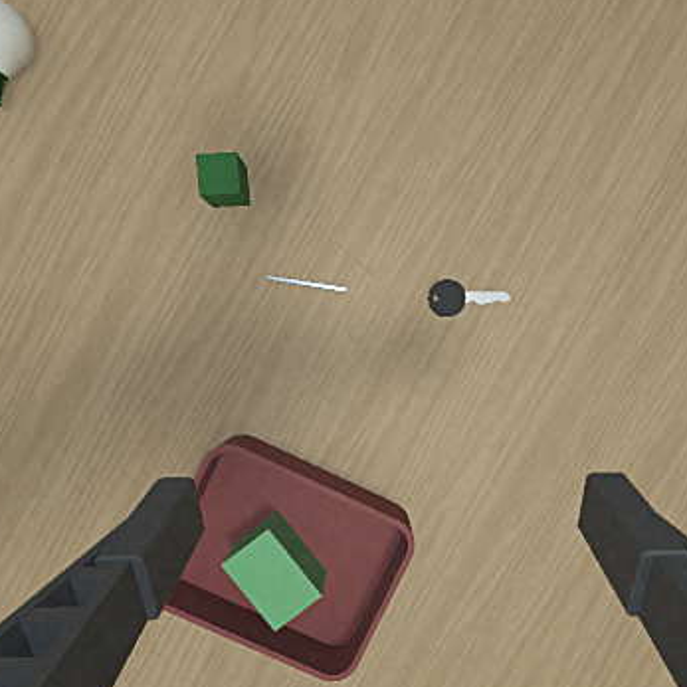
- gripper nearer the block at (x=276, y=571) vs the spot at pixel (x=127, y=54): the block at (x=276, y=571)
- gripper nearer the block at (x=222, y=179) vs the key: the key
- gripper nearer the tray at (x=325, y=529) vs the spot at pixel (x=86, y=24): the tray
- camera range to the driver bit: 28cm
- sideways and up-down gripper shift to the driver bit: 5cm to the left and 2cm up
